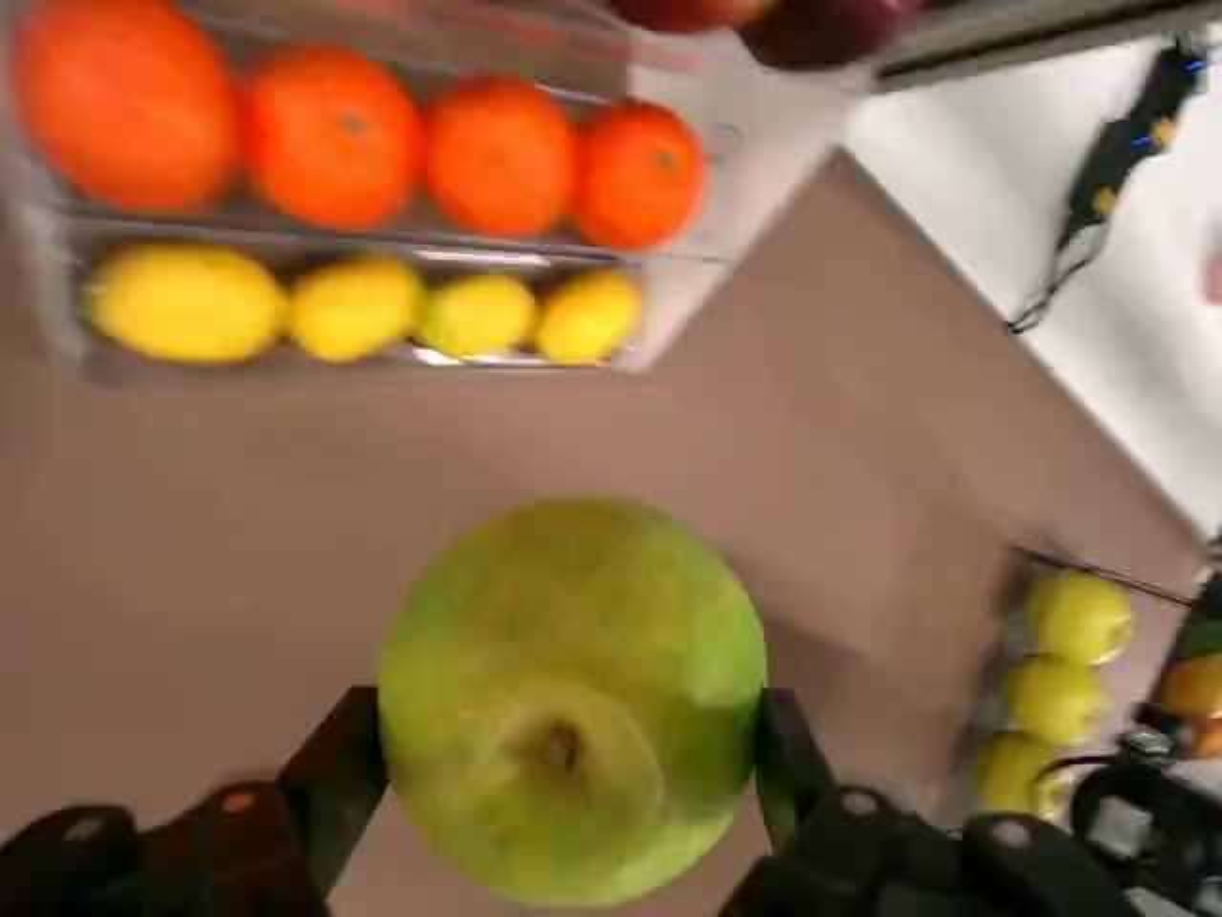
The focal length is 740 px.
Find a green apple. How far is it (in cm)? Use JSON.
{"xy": [571, 696], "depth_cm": 11.9}
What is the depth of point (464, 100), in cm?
32.4
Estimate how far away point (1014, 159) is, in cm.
75.3
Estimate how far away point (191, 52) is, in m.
0.266
